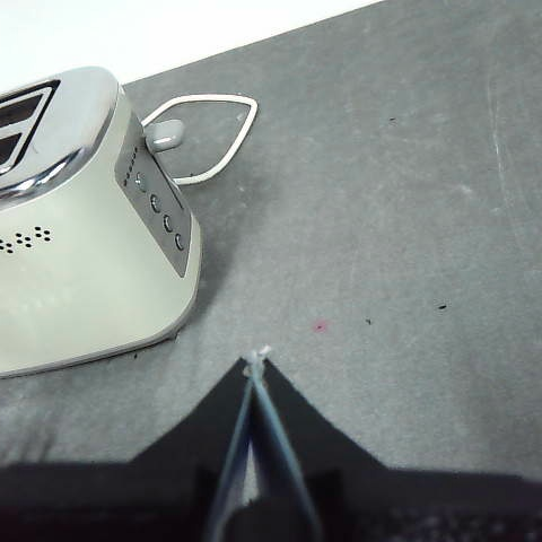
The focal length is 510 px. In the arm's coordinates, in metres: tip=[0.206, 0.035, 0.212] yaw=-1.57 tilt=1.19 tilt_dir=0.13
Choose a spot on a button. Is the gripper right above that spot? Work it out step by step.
Button: at (141, 181)
Where the gripper would land: below the image
Gap right in the image ~ -0.110 m
Gap up in the image ~ 0.224 m
Image right, in the arm's axes = (cos(yaw), sin(yaw)) = (cos(-1.57), sin(-1.57)) = (0.001, -1.000)
Image up, in the arm's axes = (-sin(yaw), cos(yaw)) = (1.000, 0.001)
Move = gap right * image right + gap up * image up = -0.110 * (0.001, -1.000) + 0.224 * (1.000, 0.001) = (0.224, 0.110) m
Target = tip + move = (0.206, 0.035) + (0.224, 0.110) = (0.430, 0.145) m
Distance to move = sqrt(0.224**2 + 0.110**2) = 0.250 m
Lined up (within 0.02 m)? 0.250 >= 0.02, so no
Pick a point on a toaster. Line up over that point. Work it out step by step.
Toaster: at (45, 248)
Where the gripper would land: below the image
Gap right in the image ~ -0.161 m
Gap up in the image ~ 0.162 m
Image right, in the arm's axes = (cos(yaw), sin(yaw)) = (cos(-1.57), sin(-1.57)) = (0.001, -1.000)
Image up, in the arm's axes = (-sin(yaw), cos(yaw)) = (1.000, 0.001)
Move = gap right * image right + gap up * image up = -0.161 * (0.001, -1.000) + 0.162 * (1.000, 0.001) = (0.162, 0.161) m
Target = tip + move = (0.206, 0.035) + (0.162, 0.161) = (0.368, 0.196) m
Distance to move = sqrt(0.162**2 + 0.161**2) = 0.228 m
Lined up to begin with (within 0.02 m)? 0.228 >= 0.02, so no
